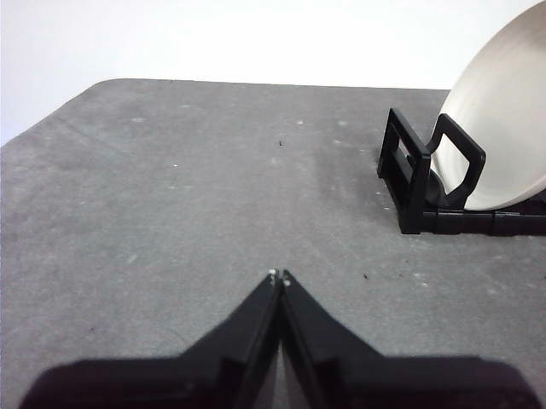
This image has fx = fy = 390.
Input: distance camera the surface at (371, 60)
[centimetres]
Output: 74.3 centimeters, roughly.
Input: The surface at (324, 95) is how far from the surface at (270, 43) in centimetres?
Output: It comes to 14.2 centimeters.
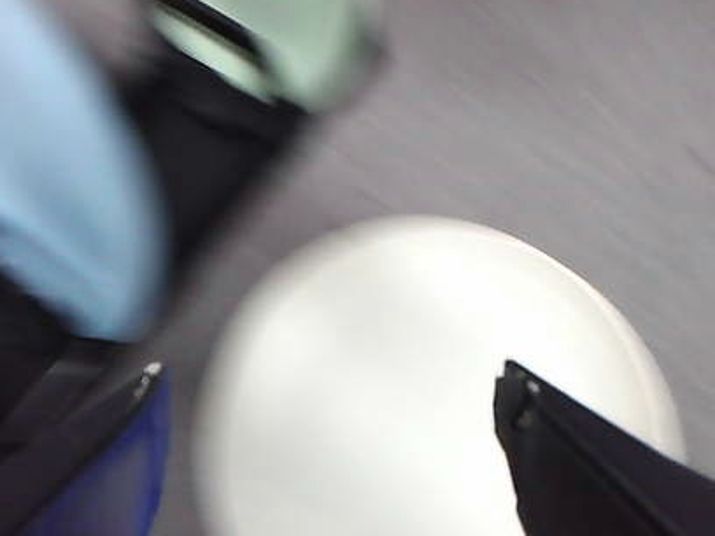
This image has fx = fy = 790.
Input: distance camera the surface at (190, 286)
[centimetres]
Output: 45.0 centimeters, roughly.
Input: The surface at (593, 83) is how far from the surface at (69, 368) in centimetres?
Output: It comes to 32.8 centimeters.
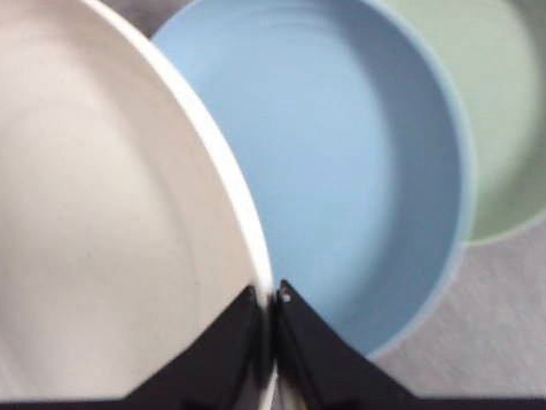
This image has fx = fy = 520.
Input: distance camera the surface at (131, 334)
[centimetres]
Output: 16.9 centimeters, roughly.
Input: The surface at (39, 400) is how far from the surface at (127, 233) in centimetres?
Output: It comes to 8.2 centimeters.
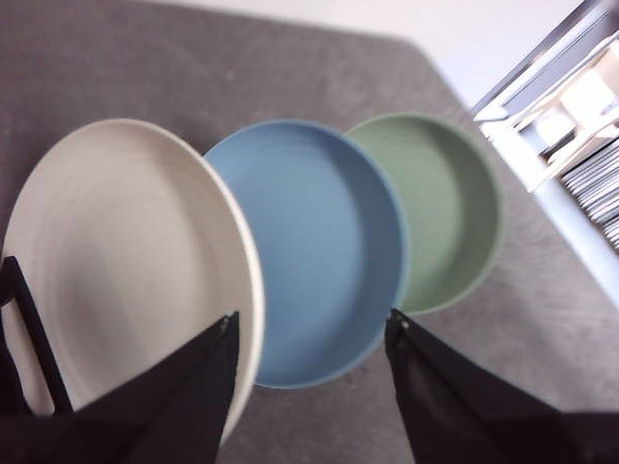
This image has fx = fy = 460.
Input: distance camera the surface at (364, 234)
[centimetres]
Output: 34.5 centimeters, roughly.
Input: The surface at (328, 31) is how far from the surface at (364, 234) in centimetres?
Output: It comes to 61.8 centimeters.
